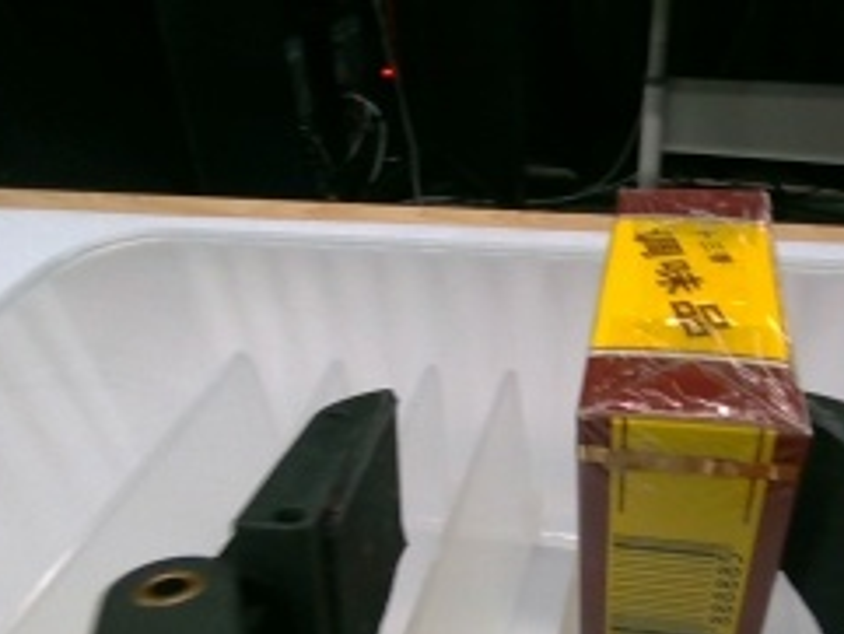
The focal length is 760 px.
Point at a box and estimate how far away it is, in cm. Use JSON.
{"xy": [691, 436], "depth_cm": 7.9}
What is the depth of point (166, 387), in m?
0.215
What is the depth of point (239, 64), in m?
1.466
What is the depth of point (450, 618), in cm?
15.6
